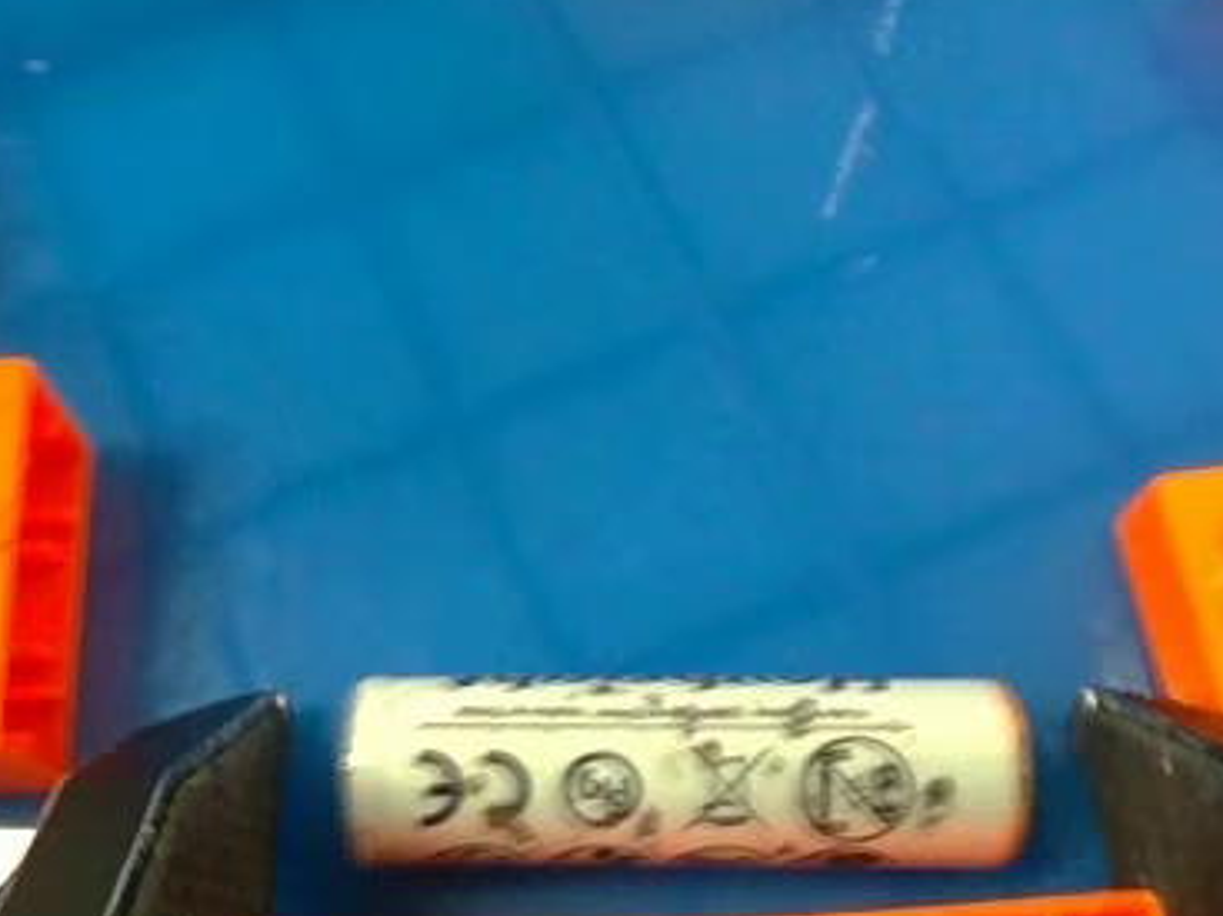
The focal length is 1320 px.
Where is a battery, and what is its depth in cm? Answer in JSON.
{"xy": [464, 771], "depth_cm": 9.9}
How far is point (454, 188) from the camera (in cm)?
13.2
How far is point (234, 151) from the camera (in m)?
0.134
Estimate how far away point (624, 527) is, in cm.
11.8
